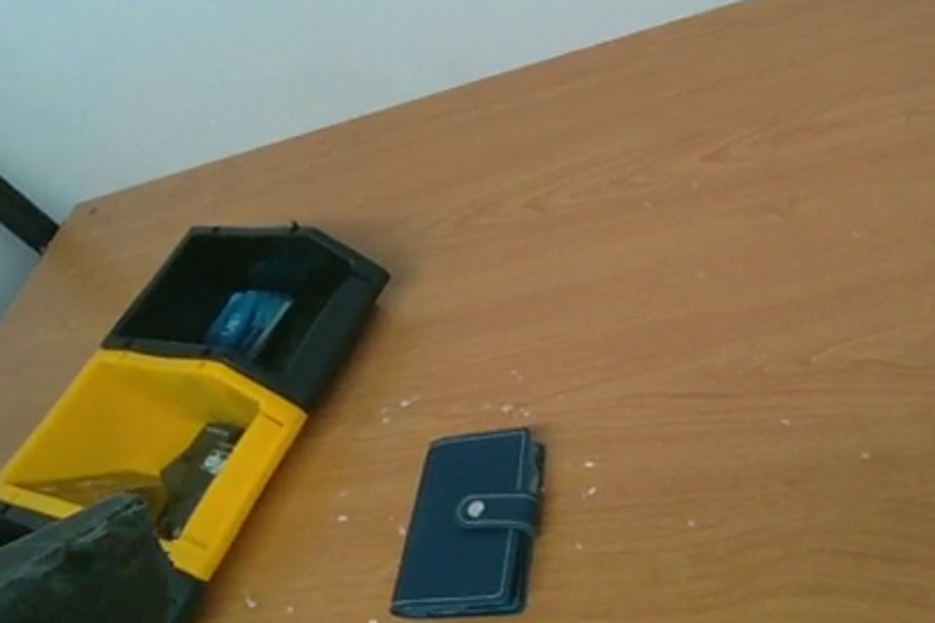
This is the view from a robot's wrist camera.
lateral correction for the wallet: Left
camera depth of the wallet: 0.50 meters
